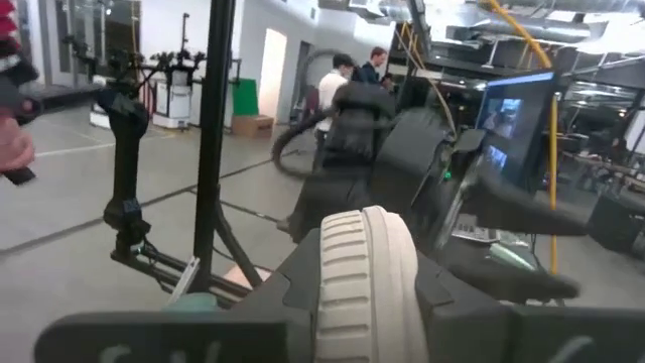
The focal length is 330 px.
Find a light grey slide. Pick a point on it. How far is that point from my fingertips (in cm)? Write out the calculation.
Where the fingertips would meet: pixel (351, 239), depth ≈ 10.9 cm
Light grey slide: pixel (368, 324), depth ≈ 6.2 cm
Ahead = object depth − fingertip depth = 6.2 − 10.9 = -4.7 cm
Right of the fingertips ≈ -0.1 cm
Down from the fingertips ≈ 0.8 cm
Straight-line distance = √(ahead² + right² + down²) = √((-4.7)² + (-0.1)² + 0.8²) = 4.8 cm
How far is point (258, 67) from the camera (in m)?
6.146
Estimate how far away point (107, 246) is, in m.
2.294
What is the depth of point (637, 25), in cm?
441.9
